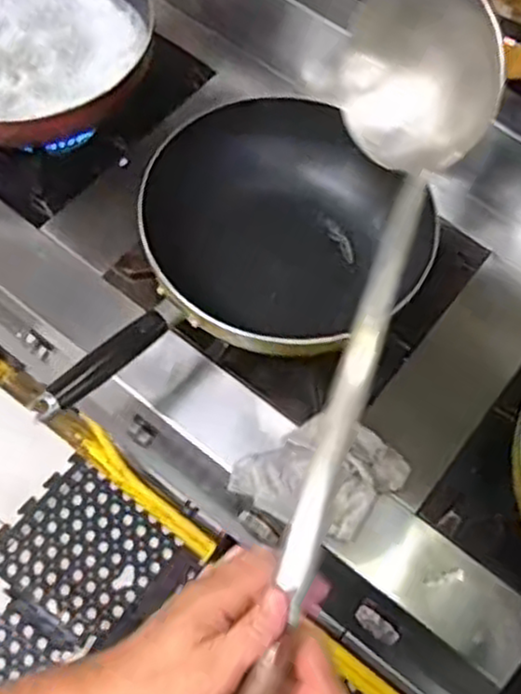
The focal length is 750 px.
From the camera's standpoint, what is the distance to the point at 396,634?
756 millimetres

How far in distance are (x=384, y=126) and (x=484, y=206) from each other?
56.8 cm

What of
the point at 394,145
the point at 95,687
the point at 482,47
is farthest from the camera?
the point at 394,145

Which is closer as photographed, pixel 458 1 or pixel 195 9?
pixel 458 1

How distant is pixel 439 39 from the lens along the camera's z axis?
0.476 m

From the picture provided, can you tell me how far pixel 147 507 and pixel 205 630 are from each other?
1.093m

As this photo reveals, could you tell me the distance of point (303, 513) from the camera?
17.28 inches

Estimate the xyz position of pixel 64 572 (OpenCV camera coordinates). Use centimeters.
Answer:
(-38.2, 44.0, 142.9)

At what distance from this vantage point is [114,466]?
1.469 meters

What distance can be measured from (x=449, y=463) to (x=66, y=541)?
3.163 ft

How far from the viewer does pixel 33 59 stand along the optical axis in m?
0.872

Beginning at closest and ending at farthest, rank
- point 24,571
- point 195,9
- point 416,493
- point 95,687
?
1. point 95,687
2. point 416,493
3. point 195,9
4. point 24,571

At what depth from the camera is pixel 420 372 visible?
2.530ft

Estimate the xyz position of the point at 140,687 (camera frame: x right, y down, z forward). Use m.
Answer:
(-0.066, 0.186, 0.399)

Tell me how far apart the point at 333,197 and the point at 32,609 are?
1.006 meters

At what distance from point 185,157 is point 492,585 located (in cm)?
50.1

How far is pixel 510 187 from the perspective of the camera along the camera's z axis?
102.9cm

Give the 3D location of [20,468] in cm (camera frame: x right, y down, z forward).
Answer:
(-52.0, 26.2, 159.2)

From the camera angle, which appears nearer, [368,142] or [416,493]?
[368,142]

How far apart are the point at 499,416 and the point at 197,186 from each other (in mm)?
385

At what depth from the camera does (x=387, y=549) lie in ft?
2.271

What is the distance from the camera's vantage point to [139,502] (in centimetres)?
148.5

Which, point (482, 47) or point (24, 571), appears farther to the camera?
point (24, 571)
